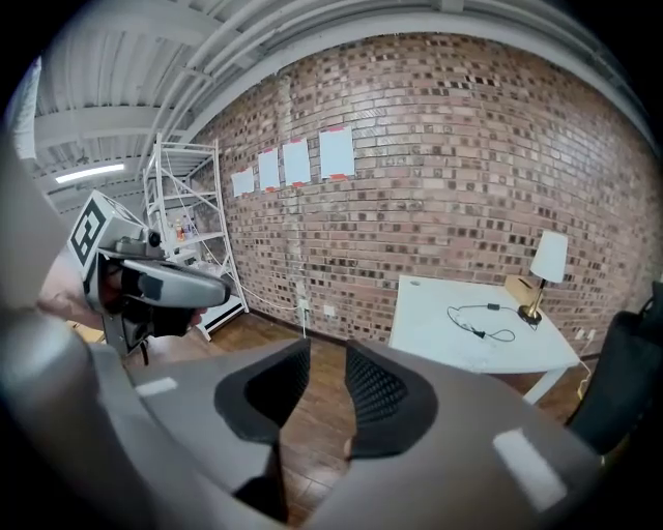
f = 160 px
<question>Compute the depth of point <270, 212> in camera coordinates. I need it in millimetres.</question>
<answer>1161 mm</answer>
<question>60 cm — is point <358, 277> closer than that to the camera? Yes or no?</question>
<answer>no</answer>
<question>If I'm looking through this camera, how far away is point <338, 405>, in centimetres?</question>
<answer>80.9 cm</answer>
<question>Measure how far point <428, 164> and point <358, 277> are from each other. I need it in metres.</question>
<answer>0.788 m</answer>
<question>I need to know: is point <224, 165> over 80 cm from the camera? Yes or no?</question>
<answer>yes</answer>
